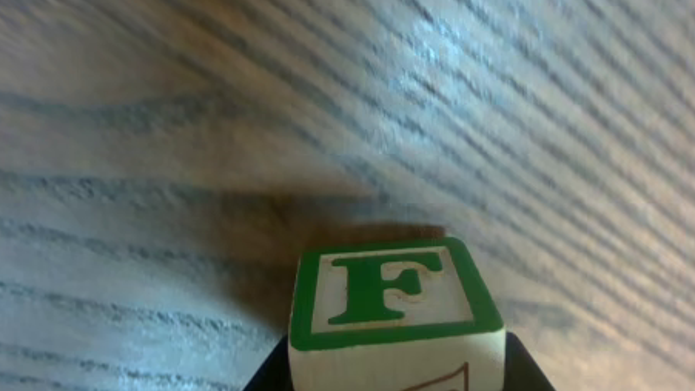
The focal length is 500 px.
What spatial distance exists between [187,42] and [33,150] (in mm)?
30

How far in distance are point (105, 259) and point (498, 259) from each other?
0.074 metres

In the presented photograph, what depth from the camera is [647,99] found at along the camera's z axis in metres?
0.093

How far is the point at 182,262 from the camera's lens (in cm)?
9.3

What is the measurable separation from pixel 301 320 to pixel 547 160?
56 mm

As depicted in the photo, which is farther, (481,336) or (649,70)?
(649,70)

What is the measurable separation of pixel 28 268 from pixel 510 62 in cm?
9.1

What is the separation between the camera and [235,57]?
81 mm

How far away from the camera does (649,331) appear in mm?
113

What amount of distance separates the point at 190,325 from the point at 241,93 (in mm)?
45

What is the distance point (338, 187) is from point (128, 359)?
0.051m

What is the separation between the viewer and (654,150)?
97mm

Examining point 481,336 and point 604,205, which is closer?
point 481,336

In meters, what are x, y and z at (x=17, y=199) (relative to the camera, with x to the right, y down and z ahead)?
(-0.053, 0.001, 0.085)

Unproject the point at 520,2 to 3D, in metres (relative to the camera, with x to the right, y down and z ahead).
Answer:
(0.030, -0.033, 0.083)

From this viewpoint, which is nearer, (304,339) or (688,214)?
(304,339)

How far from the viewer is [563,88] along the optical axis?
0.090 metres

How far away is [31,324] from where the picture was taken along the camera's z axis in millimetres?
93

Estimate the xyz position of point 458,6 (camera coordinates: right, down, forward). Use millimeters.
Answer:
(19, -32, 83)

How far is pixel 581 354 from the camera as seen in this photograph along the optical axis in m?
0.113

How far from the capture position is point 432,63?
8.5 centimetres
